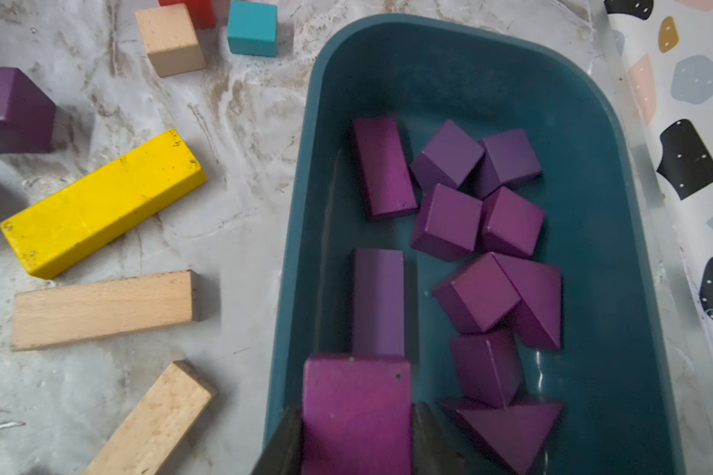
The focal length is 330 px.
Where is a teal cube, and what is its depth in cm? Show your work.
Pixel: (253, 17)
Endpoints: (228, 26), (276, 30)
Span in the image = sqrt((276 - 228)^2 + (30 - 26)^2) = 48 px
Physical span ≈ 2.9 cm
Distance = focal length * physical span / span in the image = 330 * 2.9 / 48 = 19.9 cm
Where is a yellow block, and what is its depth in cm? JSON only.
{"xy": [75, 222], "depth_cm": 16.3}
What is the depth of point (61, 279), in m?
0.17
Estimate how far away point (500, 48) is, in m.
0.18
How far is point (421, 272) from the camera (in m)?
0.20
